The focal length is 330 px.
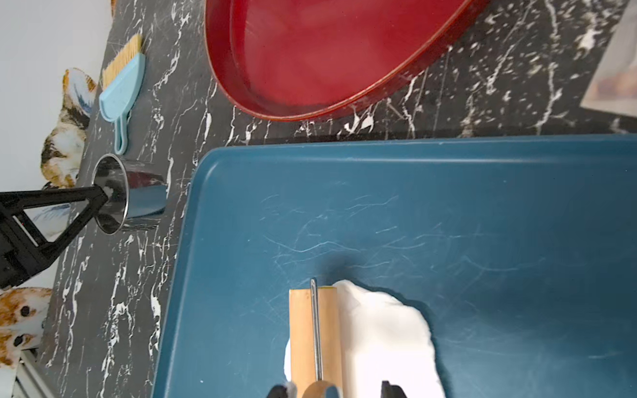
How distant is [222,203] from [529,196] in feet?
0.802

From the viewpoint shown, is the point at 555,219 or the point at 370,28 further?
the point at 370,28

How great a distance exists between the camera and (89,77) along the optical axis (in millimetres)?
654

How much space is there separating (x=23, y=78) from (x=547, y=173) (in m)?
0.761

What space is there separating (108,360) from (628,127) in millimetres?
514

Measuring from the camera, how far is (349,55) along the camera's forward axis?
247 mm

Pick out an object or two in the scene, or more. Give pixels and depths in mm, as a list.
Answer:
- round metal cutter (130, 195): 317 mm
- wooden roller (314, 335): 169 mm
- dough (389, 348): 183 mm
- blue tray (592, 224): 140 mm
- red round plate (341, 11): 261 mm

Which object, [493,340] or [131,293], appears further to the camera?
[131,293]

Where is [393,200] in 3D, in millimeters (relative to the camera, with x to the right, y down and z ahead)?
(47, 1, 202)

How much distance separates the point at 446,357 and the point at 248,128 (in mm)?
240

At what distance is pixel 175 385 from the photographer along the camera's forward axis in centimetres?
30.2

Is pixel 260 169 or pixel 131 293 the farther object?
pixel 131 293

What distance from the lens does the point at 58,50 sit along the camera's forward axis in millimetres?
617

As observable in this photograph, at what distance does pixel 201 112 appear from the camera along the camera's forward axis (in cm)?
36.5

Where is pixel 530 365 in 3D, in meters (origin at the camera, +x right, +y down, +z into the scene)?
(0.099, 0.073, 0.143)

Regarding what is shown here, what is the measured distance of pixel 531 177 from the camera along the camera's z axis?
0.520 feet

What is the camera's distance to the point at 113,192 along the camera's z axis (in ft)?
1.087

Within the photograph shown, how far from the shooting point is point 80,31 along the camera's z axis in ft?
2.097
